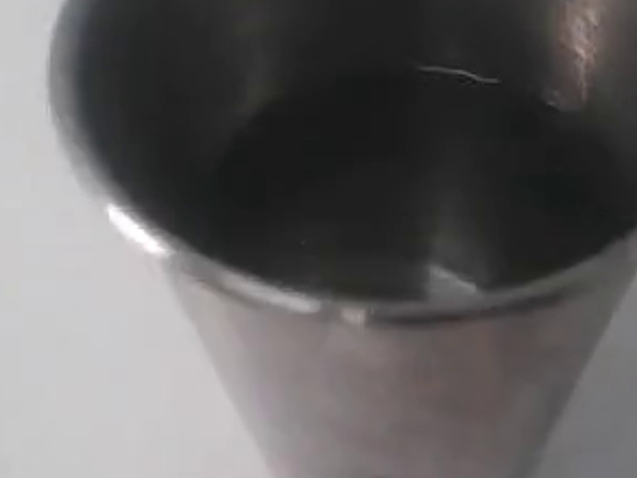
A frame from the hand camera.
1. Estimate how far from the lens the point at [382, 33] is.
0.184 m
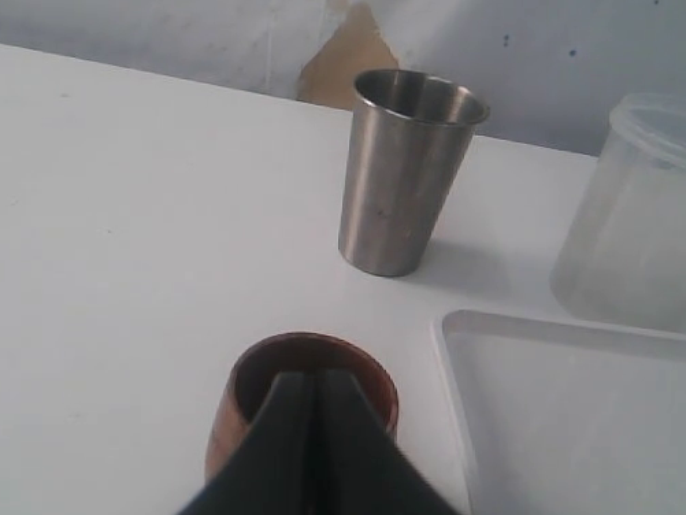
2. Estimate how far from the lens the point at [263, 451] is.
0.087 m
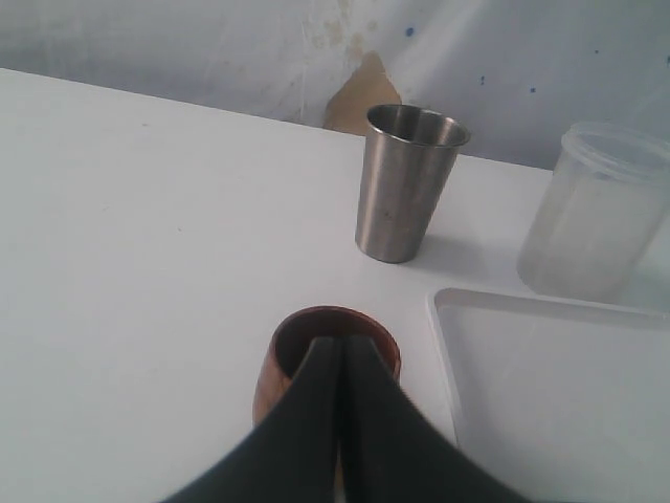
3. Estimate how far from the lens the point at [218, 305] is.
0.389 m
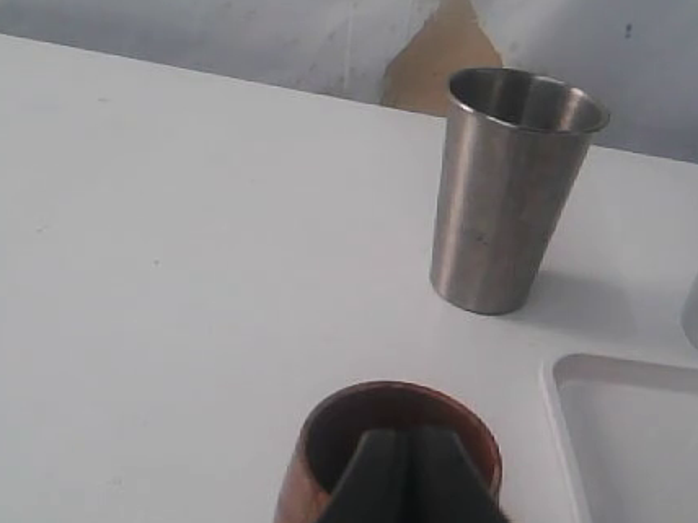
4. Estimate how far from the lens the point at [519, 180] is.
0.409 m
